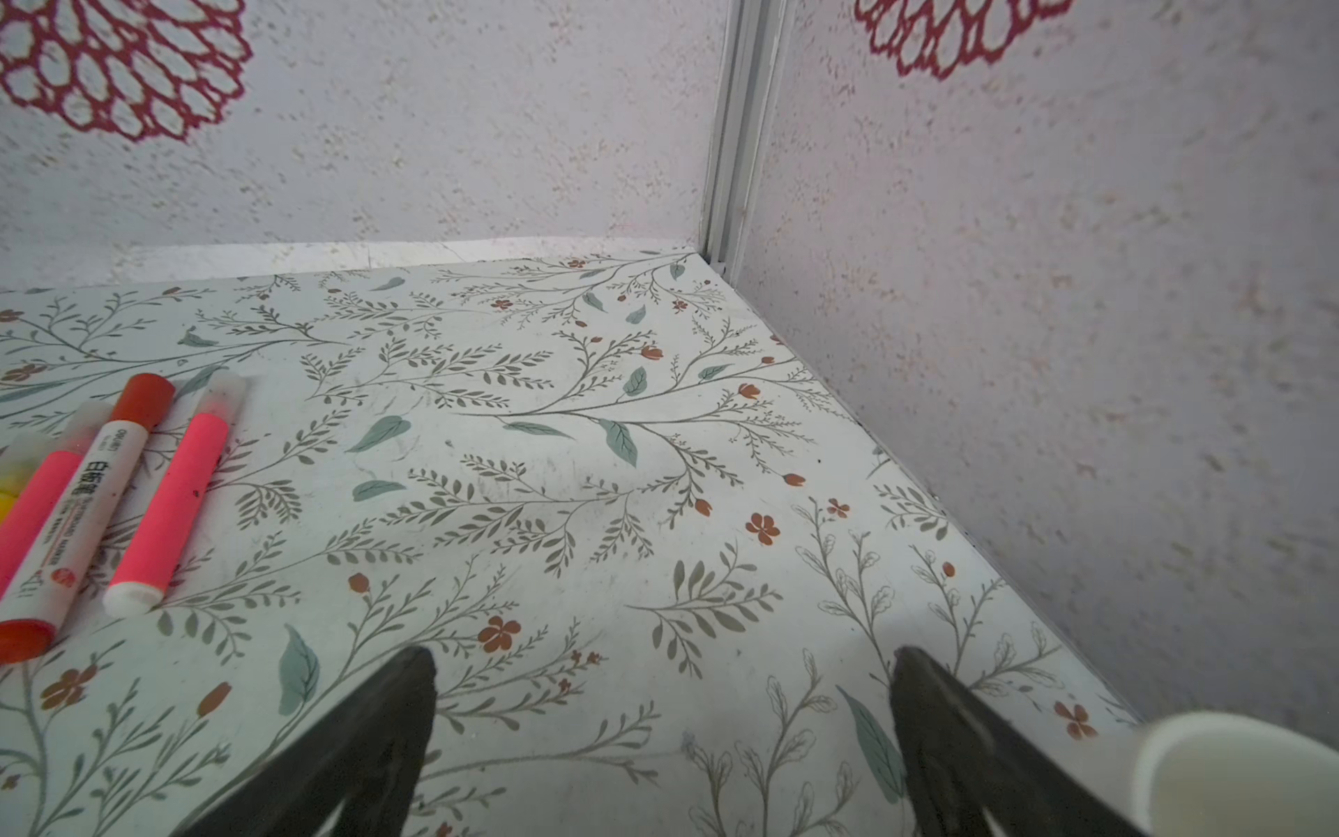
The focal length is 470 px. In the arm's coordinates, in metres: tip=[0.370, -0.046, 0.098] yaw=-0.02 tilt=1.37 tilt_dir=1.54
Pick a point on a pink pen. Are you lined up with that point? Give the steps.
Pink pen: pixel (171, 499)
Where the gripper would land if it went straight down: (644, 810)
Gap right in the picture ≈ -0.204 m
Gap up in the picture ≈ 0.093 m
Picture right, in the arm's axes = (cos(yaw), sin(yaw)) = (cos(-0.02), sin(-0.02)) = (1.000, -0.020)
Picture up, in the arm's axes = (-sin(yaw), cos(yaw)) = (0.020, 1.000)
Move = gap right * picture right + gap up * picture up = -0.204 * (1.000, -0.020) + 0.093 * (0.020, 1.000) = (-0.202, 0.097) m
New position = tip + move = (0.370, -0.046) + (-0.202, 0.097) = (0.168, 0.051) m
Distance to move = sqrt((-0.202)^2 + 0.097^2) = 0.224 m
Lined up (within 0.02 m)? 0.224 >= 0.02, so no
